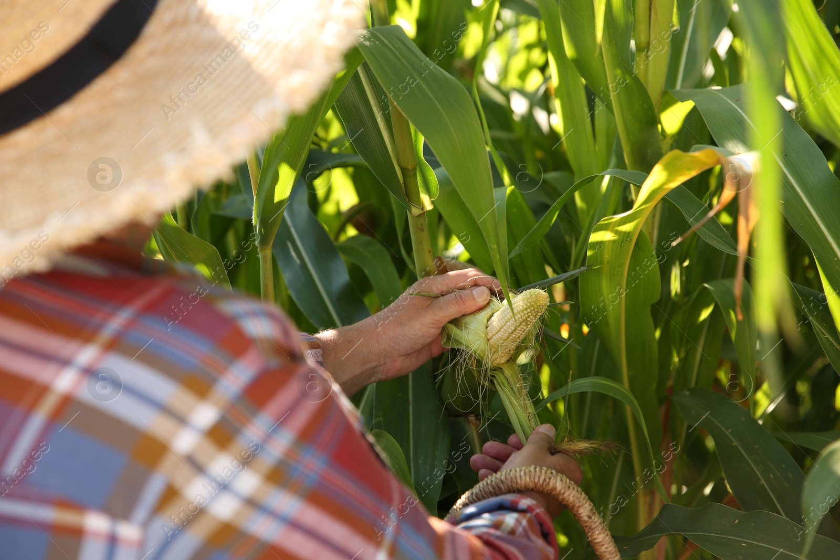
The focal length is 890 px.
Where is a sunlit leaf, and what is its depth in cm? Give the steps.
Location: (439, 123)
Edges: (384, 28), (507, 282)
Span in the image = √((507 − 384)² + (282 − 28)²) = 282 px
Physical span ≈ 26.2 cm
Distance from the camera = focal length × physical span ÷ span in the image = 890 × 26.2 ÷ 282 = 82.7 cm
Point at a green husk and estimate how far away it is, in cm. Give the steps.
Location: (515, 399)
Edges: (502, 363), (529, 436)
Span in the image = √((529 − 502)² + (436 − 363)²) = 78 px
Physical span ≈ 9.0 cm
Distance from the camera = focal length × physical span ÷ span in the image = 890 × 9.0 ÷ 78 = 102.7 cm
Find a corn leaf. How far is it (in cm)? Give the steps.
Location: (632, 280)
Edges: (655, 446), (668, 154)
Span in the image = √((668 − 655)² + (446 − 154)²) = 292 px
Physical span ≈ 32.3 cm
Distance from the camera = focal length × physical span ÷ span in the image = 890 × 32.3 ÷ 292 = 98.4 cm
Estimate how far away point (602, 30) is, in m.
0.969
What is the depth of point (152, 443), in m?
0.593
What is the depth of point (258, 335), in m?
0.618
